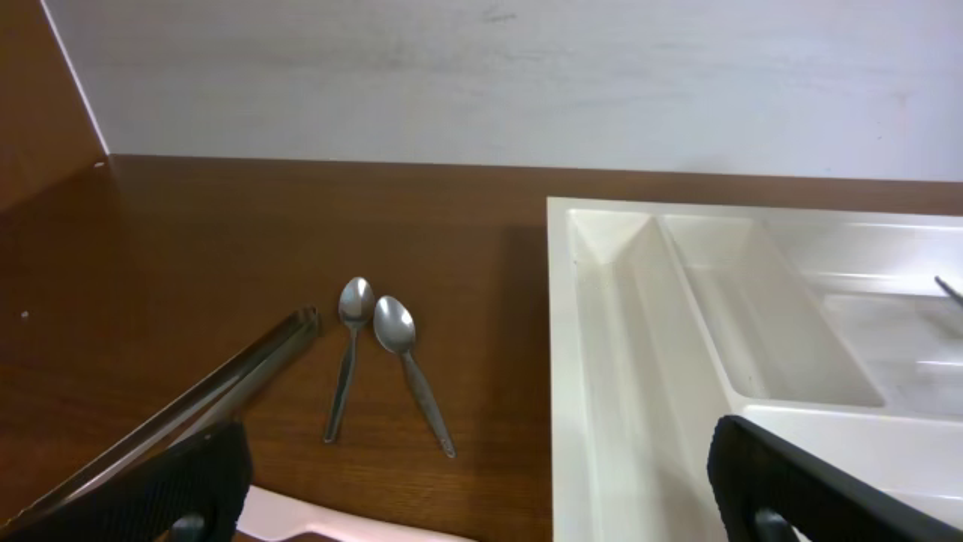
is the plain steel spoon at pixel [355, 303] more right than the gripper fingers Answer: no
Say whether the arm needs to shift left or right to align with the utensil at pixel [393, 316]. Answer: left
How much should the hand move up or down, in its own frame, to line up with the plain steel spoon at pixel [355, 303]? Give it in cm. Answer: 11.5 centimetres down
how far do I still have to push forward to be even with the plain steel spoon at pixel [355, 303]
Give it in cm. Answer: 25.7 centimetres
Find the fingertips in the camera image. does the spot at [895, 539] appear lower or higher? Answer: lower
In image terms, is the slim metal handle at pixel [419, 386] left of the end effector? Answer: yes
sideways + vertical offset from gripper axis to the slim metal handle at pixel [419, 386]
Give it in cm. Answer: 4.2 centimetres left, then 13.7 centimetres down
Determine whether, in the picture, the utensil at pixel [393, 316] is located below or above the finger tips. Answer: above
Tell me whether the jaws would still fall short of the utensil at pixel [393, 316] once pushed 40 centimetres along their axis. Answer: no
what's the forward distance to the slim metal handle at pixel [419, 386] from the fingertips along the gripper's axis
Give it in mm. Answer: 185 millimetres
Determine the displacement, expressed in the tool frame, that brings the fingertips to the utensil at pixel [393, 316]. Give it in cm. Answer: 6.4 centimetres left, then 10.9 centimetres down, then 22.7 centimetres forward
